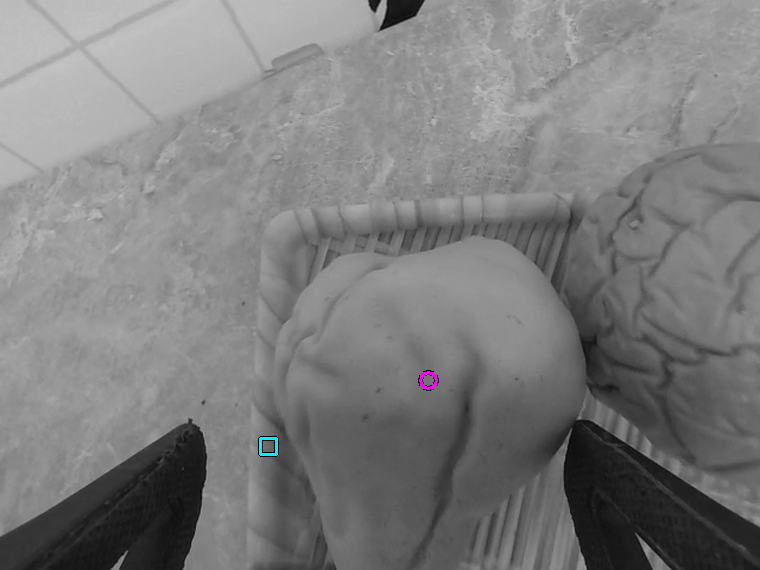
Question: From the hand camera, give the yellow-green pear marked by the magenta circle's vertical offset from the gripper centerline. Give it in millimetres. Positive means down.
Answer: -25

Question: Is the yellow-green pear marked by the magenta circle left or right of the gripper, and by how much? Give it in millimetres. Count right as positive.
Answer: 7

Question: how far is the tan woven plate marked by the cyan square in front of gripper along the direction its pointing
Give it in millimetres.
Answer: 21

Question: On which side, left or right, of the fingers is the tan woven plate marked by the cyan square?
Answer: left

